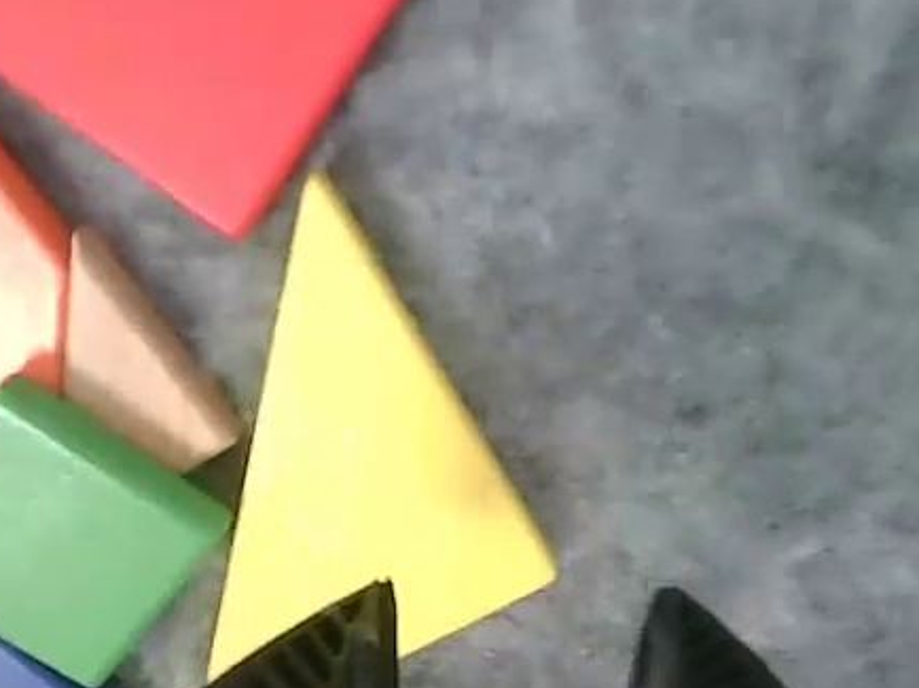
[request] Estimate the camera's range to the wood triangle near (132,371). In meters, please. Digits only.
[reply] 0.141
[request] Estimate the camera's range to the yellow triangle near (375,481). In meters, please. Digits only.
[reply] 0.150
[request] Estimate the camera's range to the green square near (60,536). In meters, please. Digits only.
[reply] 0.144
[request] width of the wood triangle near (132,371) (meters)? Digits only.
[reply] 0.018
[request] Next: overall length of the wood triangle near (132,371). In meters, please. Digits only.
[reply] 0.030
